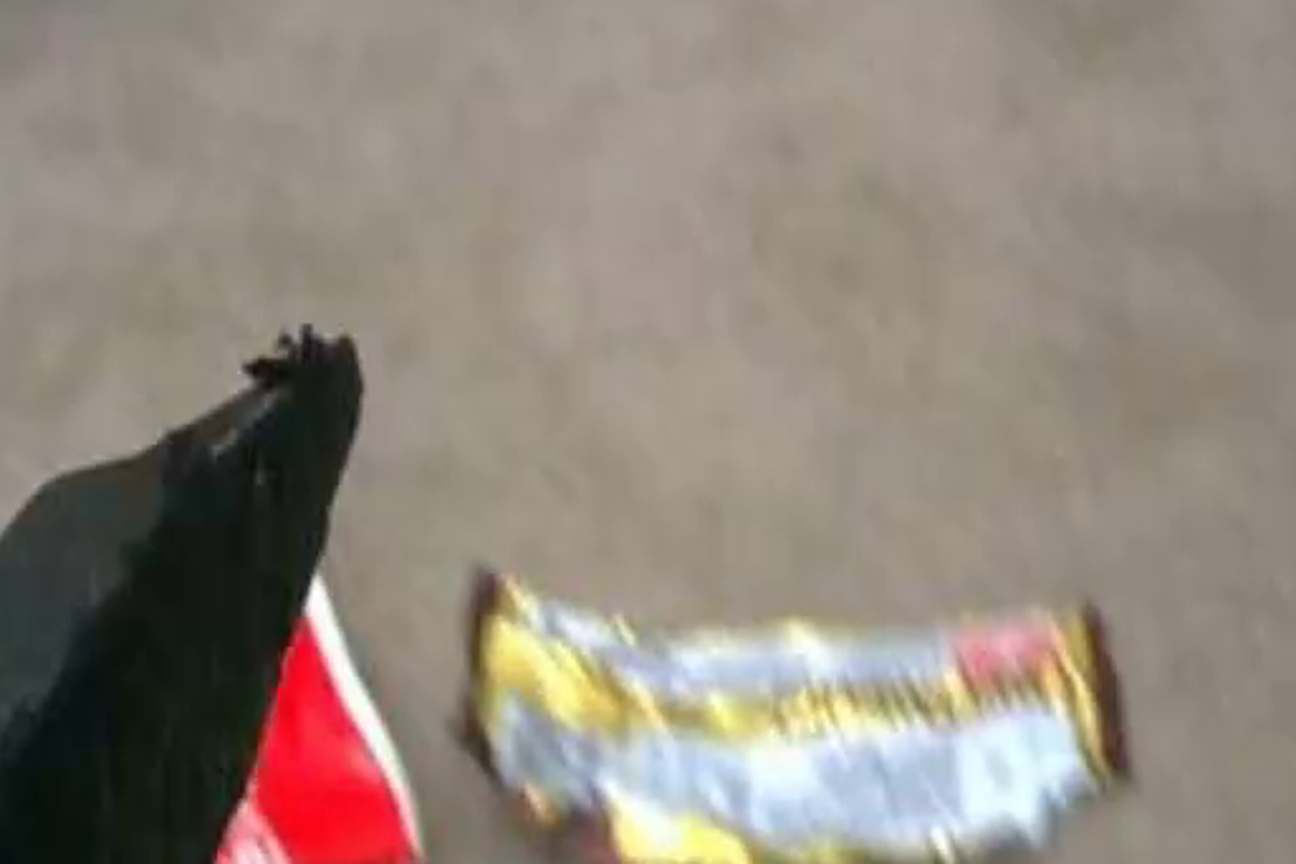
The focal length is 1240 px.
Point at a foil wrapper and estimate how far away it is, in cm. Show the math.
Location: (802, 754)
Opposite edges: (463, 721), (1129, 759)
Apparent size = √((1129 − 463)² + (759 − 721)²) = 667 px
Actual size ≈ 20.4 cm
Distance from the camera = focal length × actual size / apparent size = 1240 × 20.4 / 667 = 37.9 cm
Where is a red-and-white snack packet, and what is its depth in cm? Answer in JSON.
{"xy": [329, 817], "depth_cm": 36.9}
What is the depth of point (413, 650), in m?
0.436
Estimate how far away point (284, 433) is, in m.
0.112
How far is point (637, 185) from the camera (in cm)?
62.5
